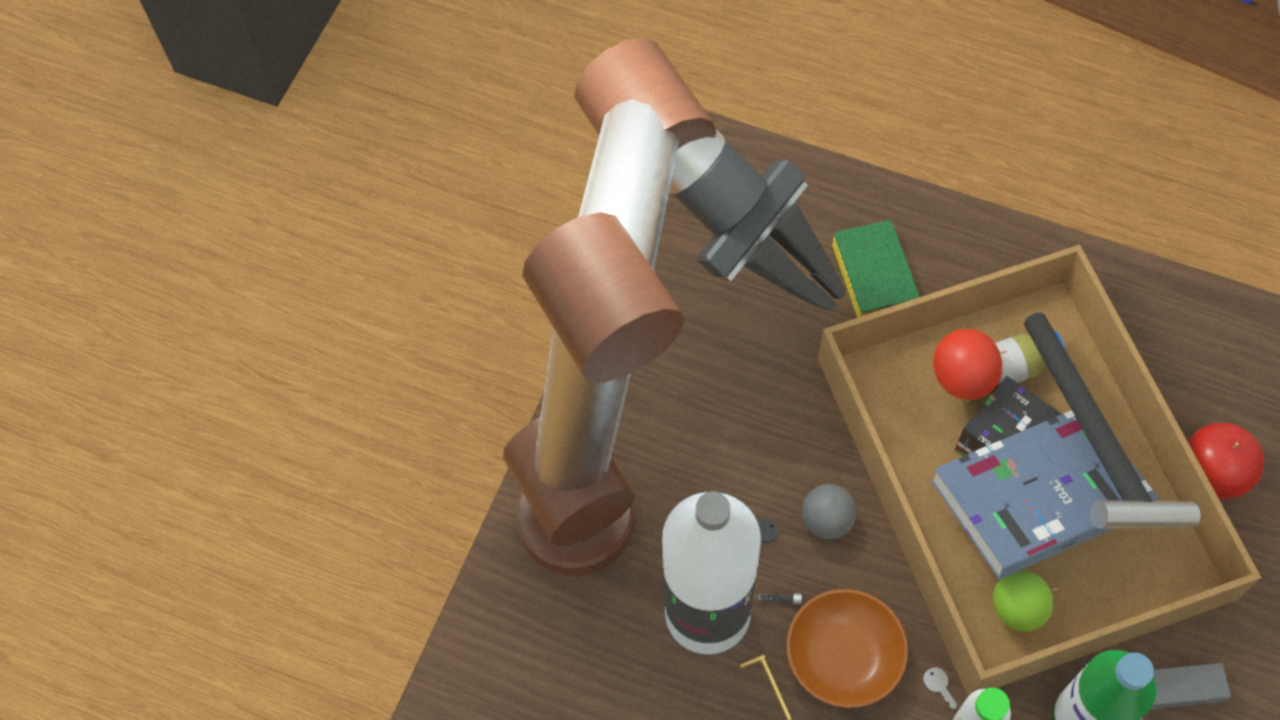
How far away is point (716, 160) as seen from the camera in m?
1.454

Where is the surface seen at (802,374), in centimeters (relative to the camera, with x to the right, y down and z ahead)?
(17.9, 1.6, 174.2)

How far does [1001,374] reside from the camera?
1633 millimetres

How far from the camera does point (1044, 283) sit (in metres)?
1.764

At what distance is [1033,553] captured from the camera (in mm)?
1543

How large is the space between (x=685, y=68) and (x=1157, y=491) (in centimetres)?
161.7

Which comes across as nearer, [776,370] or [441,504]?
[776,370]

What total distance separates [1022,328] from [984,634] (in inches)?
13.98

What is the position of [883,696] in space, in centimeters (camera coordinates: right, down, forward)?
(24.0, 33.1, 155.7)

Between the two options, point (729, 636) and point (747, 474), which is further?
point (747, 474)

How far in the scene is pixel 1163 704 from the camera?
1.559 meters

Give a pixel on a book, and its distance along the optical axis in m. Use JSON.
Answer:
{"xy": [1029, 493], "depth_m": 1.583}

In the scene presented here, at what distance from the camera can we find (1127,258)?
1795 millimetres

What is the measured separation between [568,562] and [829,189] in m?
0.549

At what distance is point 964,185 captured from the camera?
2.925m

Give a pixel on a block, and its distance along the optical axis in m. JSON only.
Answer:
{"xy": [1190, 685], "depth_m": 1.565}

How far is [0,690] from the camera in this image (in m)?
2.561

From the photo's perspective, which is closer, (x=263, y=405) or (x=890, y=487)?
(x=890, y=487)

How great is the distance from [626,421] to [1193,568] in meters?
0.612
